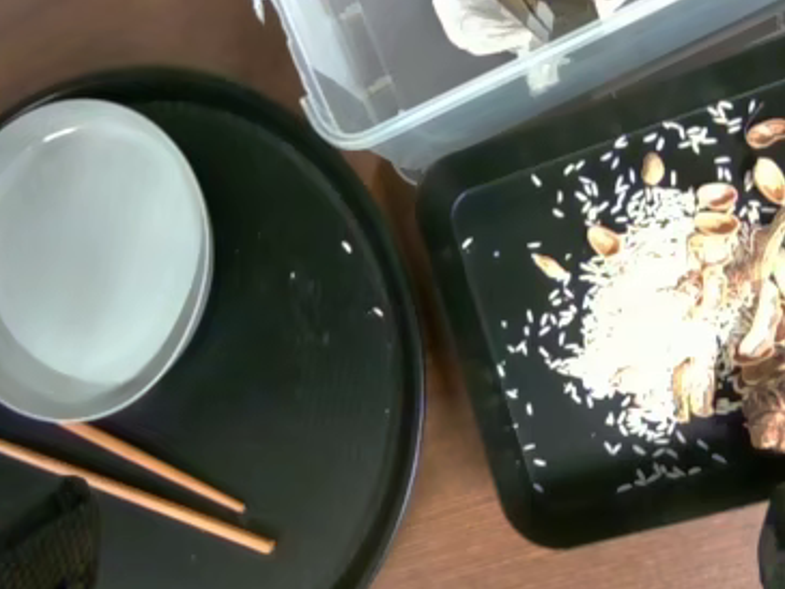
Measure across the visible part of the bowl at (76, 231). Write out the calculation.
Real size ≈ 18.8 cm
Opposite edges: (74, 99), (74, 420)
Size in pixels = 420 - 99 = 321 px
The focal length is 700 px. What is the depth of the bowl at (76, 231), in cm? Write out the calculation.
Distance from the camera = focal length × real size / size in pixels = 700 × 18.8 / 321 = 41.0 cm
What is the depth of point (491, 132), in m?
0.33
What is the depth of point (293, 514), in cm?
37.7
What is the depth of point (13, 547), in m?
0.08
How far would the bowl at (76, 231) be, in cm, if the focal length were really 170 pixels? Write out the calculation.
Distance from the camera = focal length × real size / size in pixels = 170 × 18.8 / 321 = 10.0 cm
